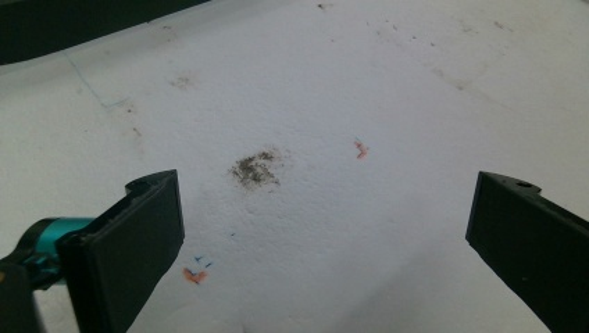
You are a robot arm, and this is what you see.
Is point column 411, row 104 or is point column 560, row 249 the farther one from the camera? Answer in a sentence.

Of point column 411, row 104 and point column 560, row 249, the more remote from the camera is point column 411, row 104.

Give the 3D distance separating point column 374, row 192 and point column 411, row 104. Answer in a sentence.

Between point column 374, row 192 and point column 411, row 104, the distance is 7.0 cm.

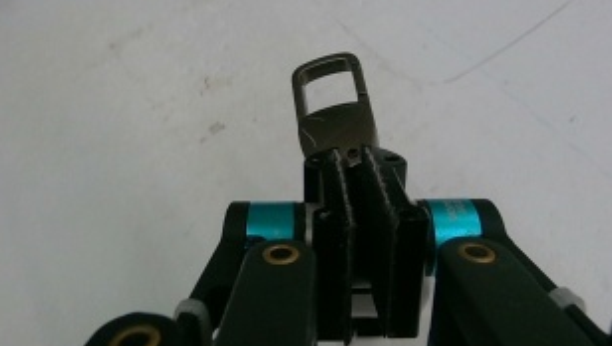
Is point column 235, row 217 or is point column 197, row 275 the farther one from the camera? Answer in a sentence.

Of point column 235, row 217 and point column 197, row 275, the more remote from the camera is point column 197, row 275.

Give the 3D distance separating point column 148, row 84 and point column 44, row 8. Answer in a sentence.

Between point column 148, row 84 and point column 44, row 8, the distance is 11.2 cm.

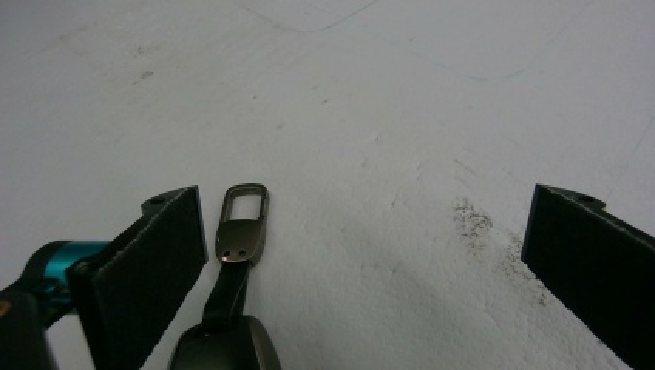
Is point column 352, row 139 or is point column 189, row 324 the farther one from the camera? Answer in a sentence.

Of point column 352, row 139 and point column 189, row 324, the more remote from the camera is point column 352, row 139.

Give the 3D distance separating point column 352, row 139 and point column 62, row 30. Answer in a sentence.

Between point column 352, row 139 and point column 62, row 30, the distance is 25.9 cm.

